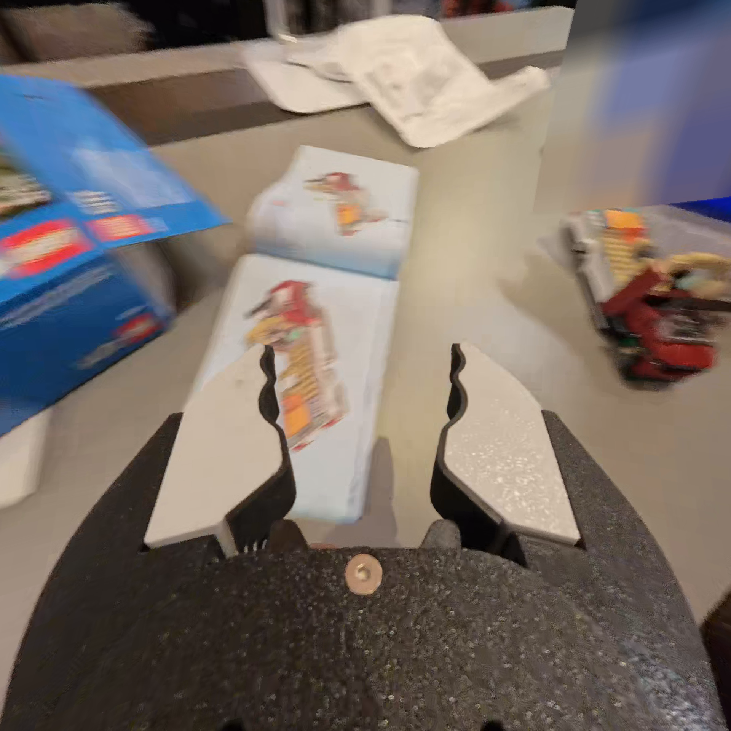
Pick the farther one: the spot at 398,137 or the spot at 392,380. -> The spot at 398,137.
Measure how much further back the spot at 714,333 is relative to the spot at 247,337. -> 5.8 cm.
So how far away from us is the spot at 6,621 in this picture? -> 15.5 cm.
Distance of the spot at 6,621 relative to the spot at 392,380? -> 24.8 cm.
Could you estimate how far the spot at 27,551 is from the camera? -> 16.8 cm.
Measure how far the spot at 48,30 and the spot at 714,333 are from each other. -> 352.1 cm.
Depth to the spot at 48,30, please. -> 192.8 cm.
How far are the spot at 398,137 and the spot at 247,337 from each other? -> 31.8 cm.
